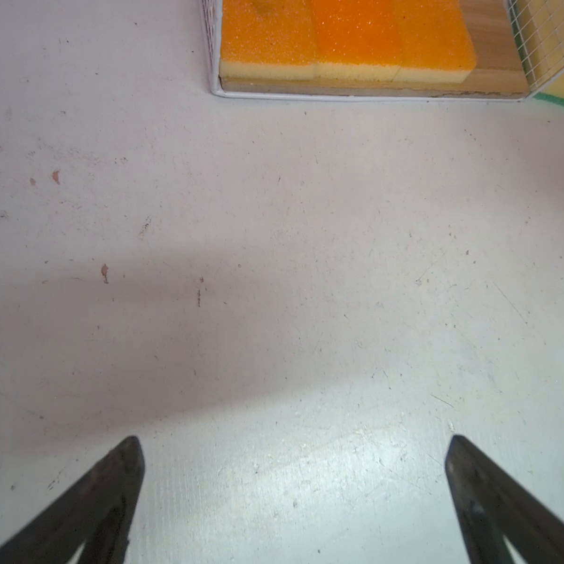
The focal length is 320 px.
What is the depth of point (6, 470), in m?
0.16
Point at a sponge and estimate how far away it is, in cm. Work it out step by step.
Location: (267, 28)
Edges: (222, 38), (315, 40)
Apparent span = sqrt((315 - 222)^2 + (40 - 38)^2) = 93 px
Actual span ≈ 6.4 cm
Distance = focal length * actual span / apparent span = 320 * 6.4 / 93 = 22.0 cm
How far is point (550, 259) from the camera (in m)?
0.28
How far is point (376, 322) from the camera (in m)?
0.23
